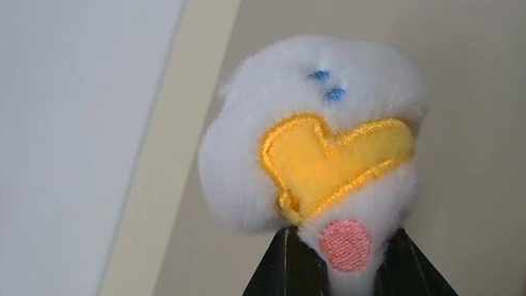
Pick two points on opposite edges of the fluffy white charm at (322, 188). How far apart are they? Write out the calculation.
Real size ≈ 4.2 cm
Edge pixels: (201, 147), (406, 217)
Apparent size = sqrt((406 - 201)^2 + (217 - 147)^2) = 217 px
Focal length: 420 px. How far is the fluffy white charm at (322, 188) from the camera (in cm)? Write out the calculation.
Distance = focal length * real size / apparent size = 420 * 4.2 / 217 = 8.1 cm
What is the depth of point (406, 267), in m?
0.069
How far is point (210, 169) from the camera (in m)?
0.083
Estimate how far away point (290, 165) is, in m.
0.076
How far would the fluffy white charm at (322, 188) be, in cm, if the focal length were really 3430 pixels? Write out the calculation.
Distance = focal length * real size / apparent size = 3430 * 4.2 / 217 = 66.4 cm
